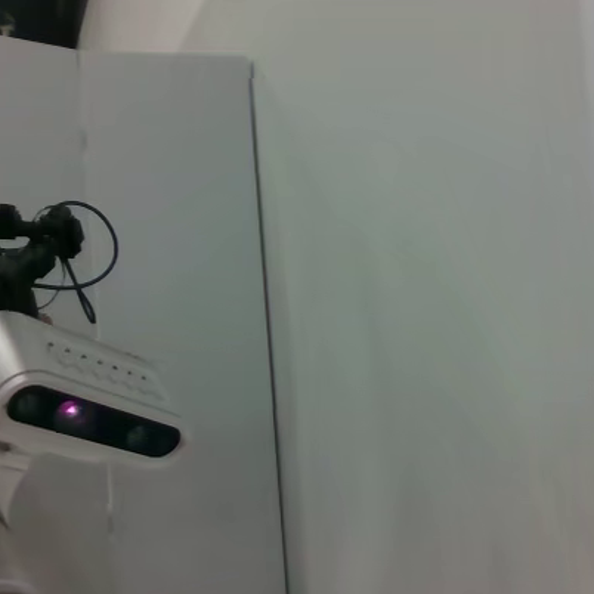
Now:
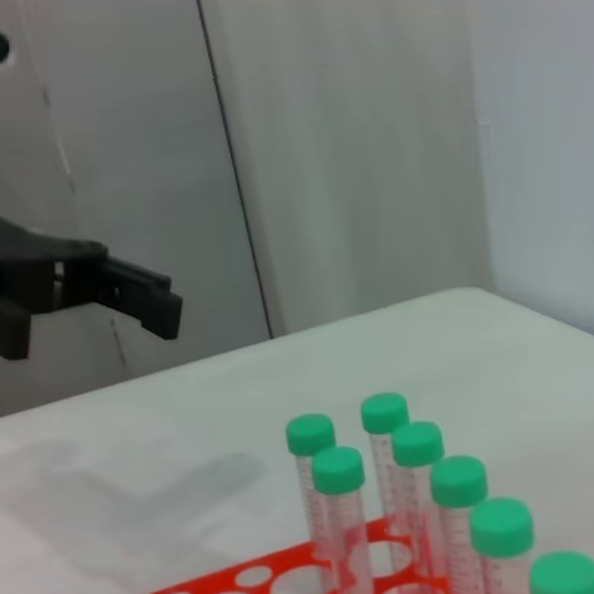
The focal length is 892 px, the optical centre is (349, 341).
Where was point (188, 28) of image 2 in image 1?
[257, 387]
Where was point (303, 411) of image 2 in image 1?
out of view
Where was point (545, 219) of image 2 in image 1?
out of view
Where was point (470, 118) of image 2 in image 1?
[571, 495]
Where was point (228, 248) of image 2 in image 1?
out of view
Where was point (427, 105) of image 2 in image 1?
[518, 477]
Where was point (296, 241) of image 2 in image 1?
out of view
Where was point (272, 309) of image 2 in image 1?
out of view
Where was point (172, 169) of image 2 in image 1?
[218, 525]
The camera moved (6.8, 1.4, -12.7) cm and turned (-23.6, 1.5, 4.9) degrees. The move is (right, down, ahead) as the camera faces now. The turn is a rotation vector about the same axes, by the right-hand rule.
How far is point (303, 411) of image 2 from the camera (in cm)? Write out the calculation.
Same point in image 1: out of view, so can't triangulate
Estimated depth ~ 74.0 cm
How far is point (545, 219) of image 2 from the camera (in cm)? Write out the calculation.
Same point in image 1: out of view, so can't triangulate
Estimated depth ~ 80.1 cm
